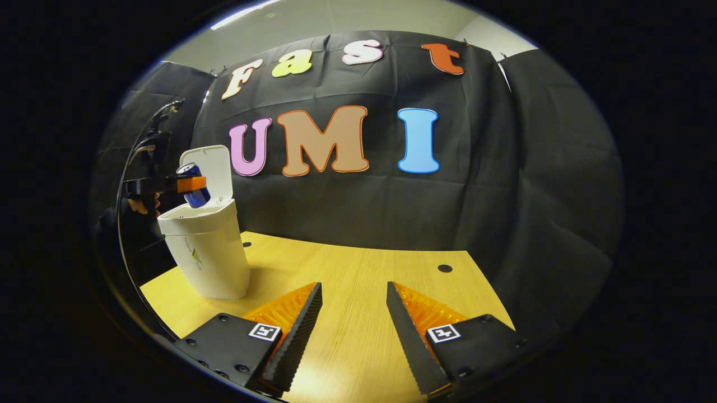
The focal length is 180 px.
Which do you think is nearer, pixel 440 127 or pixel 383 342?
pixel 383 342

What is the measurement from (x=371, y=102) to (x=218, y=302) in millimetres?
862

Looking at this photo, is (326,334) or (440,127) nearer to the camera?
(326,334)

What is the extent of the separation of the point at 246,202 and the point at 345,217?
0.511m

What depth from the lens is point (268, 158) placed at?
690mm

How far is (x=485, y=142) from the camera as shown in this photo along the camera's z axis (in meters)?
0.481

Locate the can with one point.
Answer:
(195, 196)

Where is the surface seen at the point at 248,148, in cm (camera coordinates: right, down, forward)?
(-47.9, -36.8, 68.9)

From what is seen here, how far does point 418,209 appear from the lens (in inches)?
24.71

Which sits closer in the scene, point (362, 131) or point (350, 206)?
point (362, 131)

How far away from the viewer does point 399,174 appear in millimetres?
600

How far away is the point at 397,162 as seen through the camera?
58.5cm

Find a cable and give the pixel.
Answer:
(126,164)

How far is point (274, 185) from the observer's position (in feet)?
2.392

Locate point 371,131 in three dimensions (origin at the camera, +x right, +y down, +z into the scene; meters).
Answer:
(0.061, -0.342, 0.566)

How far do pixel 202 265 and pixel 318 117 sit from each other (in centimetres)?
65.5

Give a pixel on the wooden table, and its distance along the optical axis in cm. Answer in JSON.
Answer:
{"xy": [358, 279], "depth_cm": 52.0}

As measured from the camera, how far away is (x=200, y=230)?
27.9cm

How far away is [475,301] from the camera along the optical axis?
0.366 m

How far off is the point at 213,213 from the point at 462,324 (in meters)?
0.425
